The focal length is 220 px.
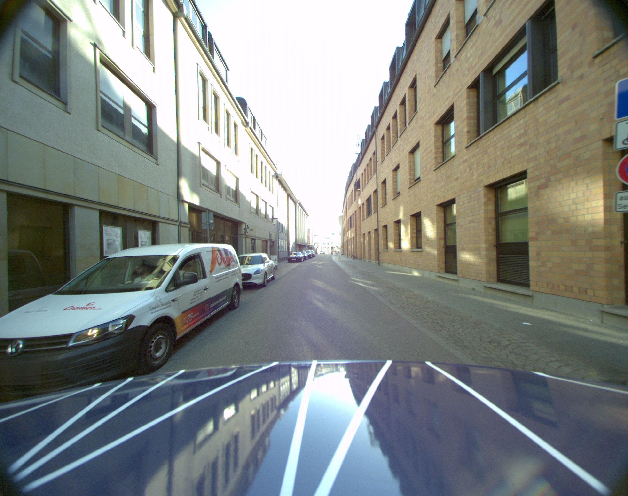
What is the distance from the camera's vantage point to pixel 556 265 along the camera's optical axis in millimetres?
5002

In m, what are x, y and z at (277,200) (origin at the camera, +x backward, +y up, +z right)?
(-29.46, 6.71, -5.02)

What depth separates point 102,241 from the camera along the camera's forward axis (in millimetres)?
6211

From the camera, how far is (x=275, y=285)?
34.4ft

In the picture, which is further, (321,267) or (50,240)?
(321,267)

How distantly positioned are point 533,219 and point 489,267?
82.3 inches

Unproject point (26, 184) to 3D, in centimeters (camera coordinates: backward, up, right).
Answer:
(-443, 132, -581)

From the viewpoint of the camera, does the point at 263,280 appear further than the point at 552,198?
Yes

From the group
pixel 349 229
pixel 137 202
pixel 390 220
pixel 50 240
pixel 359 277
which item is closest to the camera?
pixel 50 240

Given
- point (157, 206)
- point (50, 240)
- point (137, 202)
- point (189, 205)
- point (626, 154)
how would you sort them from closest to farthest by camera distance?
point (626, 154), point (50, 240), point (137, 202), point (157, 206), point (189, 205)

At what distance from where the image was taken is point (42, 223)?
15.8ft

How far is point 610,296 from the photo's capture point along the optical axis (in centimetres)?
413

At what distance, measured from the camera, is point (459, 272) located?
8.51 meters

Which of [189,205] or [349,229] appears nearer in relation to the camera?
[189,205]

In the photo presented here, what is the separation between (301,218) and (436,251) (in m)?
45.0

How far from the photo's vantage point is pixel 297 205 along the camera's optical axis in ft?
152

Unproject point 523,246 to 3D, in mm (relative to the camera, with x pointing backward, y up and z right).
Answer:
(-6364, 106, 6006)

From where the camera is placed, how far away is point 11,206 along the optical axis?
169 inches

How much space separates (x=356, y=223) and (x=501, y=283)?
88.1ft

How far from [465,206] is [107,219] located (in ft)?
38.1

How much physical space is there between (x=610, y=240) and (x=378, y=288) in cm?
624

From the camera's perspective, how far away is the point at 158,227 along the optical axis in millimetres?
8348

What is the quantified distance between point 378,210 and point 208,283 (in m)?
18.0
